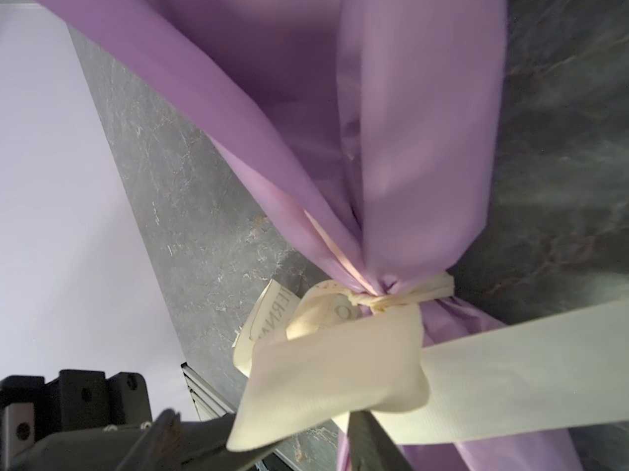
Question: So how far is the knot near 377,299 from the spot at 426,297?
Answer: around 1.6 cm

Question: Please report the distance between the lens and the knot near 377,299.
Answer: around 12.7 cm

Question: Quick one: depth of the spot at 473,445?
Answer: around 10.3 cm

Question: Give the 3D distance separating the spot at 68,410 and the spot at 473,445.
Answer: around 14.8 cm

